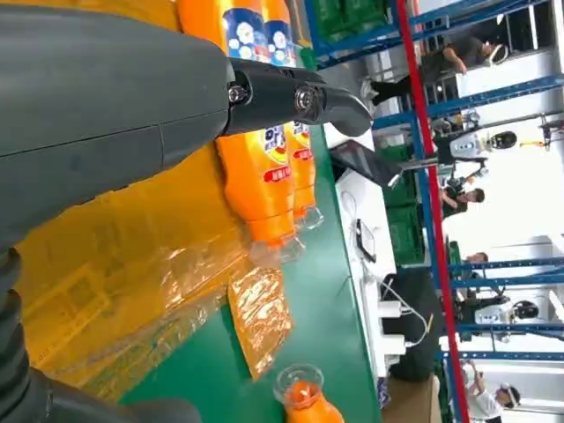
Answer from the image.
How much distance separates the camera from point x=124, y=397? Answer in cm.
28.2
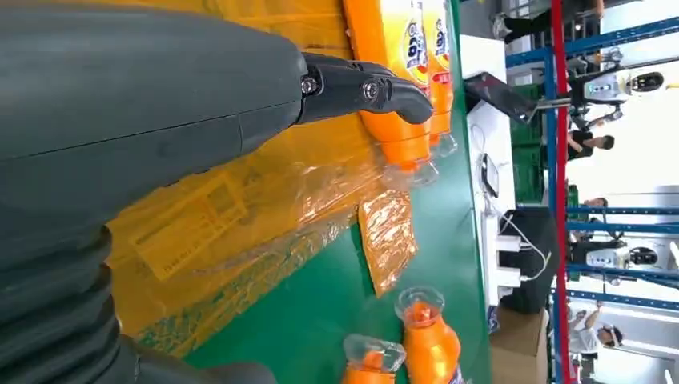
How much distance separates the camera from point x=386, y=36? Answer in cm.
32.2
